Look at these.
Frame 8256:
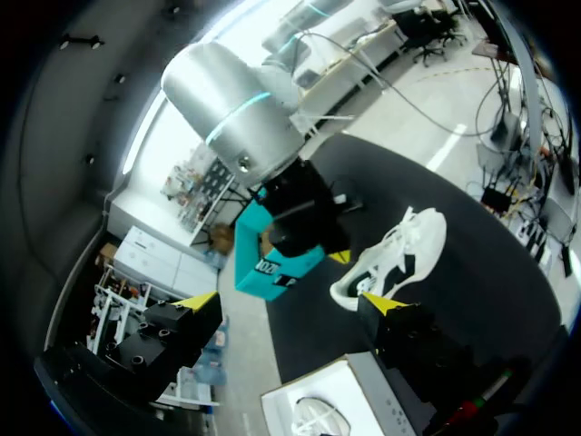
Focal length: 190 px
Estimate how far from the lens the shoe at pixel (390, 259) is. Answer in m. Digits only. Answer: 0.31
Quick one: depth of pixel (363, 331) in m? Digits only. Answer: 0.37
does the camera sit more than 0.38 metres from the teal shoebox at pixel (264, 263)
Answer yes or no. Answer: yes
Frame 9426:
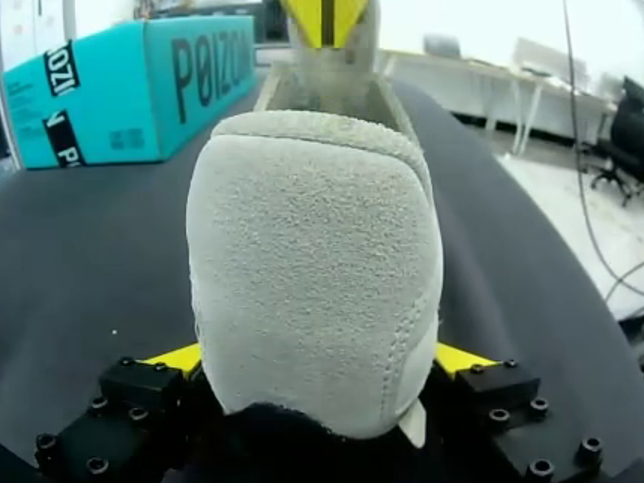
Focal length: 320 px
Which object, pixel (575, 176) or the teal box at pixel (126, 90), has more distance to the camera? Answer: pixel (575, 176)
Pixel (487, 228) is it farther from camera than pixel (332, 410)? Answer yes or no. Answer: yes
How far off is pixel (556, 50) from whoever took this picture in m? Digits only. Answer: 2.22
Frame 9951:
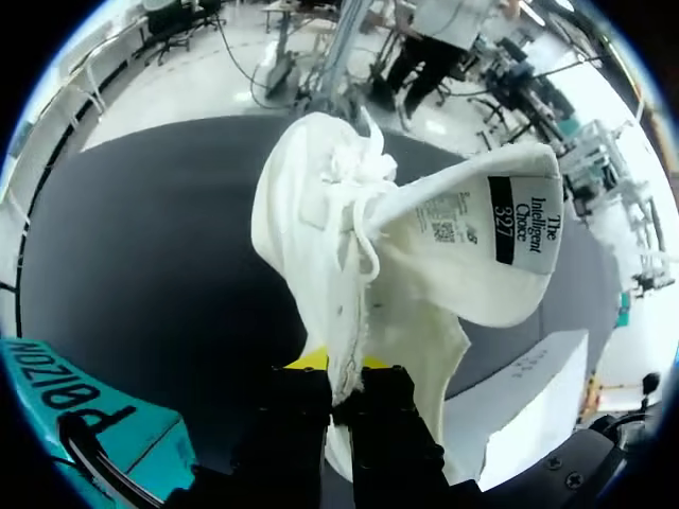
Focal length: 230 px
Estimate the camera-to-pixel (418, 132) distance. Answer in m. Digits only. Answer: 1.44
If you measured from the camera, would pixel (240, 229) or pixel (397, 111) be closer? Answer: pixel (240, 229)
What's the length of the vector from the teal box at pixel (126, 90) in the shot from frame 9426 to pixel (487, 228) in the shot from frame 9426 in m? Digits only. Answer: 0.36
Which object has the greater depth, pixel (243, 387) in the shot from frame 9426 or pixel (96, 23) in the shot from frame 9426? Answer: pixel (96, 23) in the shot from frame 9426
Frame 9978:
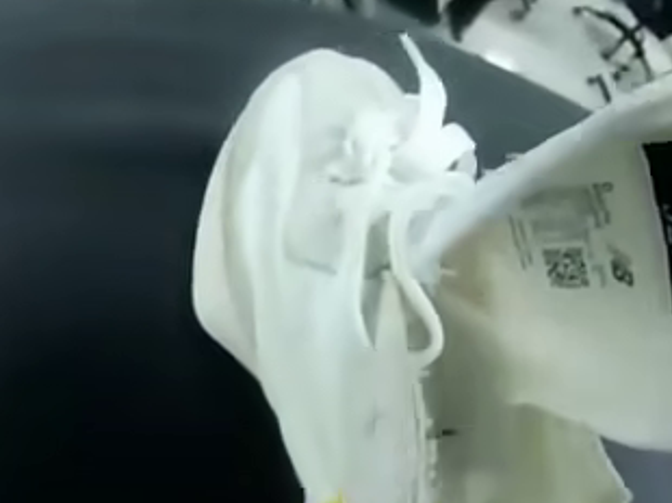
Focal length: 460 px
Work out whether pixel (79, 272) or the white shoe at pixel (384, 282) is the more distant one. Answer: pixel (79, 272)
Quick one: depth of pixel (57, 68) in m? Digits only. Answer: 0.19
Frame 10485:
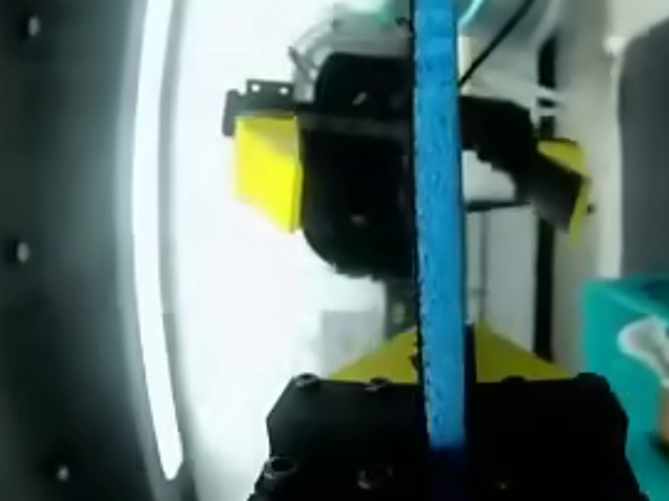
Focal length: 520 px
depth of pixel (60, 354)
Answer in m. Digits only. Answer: 3.03
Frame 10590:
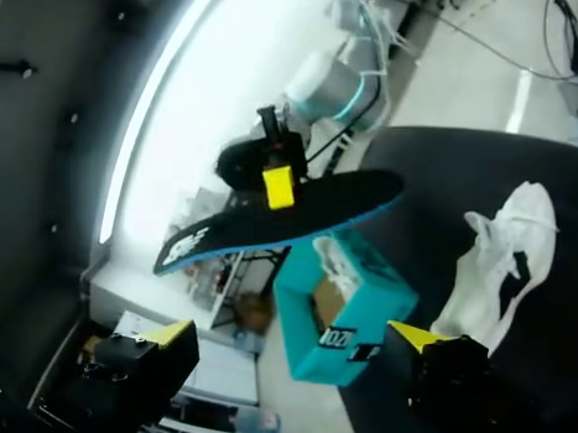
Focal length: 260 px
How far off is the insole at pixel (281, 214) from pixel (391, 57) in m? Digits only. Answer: 3.71
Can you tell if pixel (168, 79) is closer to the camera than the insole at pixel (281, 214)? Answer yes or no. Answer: no
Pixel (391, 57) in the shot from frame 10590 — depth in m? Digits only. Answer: 2.88
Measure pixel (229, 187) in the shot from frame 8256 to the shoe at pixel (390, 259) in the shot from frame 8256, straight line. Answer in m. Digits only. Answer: 3.34
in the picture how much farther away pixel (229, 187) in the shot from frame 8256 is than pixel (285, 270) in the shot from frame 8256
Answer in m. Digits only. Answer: 2.73
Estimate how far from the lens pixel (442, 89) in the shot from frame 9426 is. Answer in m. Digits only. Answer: 2.69
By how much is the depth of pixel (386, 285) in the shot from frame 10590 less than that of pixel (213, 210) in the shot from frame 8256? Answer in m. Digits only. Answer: 2.99
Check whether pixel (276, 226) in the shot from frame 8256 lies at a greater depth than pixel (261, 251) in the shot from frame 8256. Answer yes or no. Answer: no
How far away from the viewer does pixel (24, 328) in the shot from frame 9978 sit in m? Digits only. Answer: 0.15
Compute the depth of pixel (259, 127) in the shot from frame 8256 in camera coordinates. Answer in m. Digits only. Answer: 0.17
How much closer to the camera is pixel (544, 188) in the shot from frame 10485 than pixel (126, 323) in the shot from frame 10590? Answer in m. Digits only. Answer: 2.41
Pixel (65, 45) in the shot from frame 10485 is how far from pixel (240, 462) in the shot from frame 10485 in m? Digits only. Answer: 2.96
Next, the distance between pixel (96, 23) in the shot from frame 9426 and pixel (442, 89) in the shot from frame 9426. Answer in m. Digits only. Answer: 3.68
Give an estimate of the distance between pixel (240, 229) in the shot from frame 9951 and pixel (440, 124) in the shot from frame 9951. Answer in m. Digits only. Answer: 2.05
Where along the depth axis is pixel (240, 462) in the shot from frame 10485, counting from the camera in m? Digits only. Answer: 3.56
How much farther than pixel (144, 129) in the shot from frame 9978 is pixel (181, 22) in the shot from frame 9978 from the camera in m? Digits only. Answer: 0.03
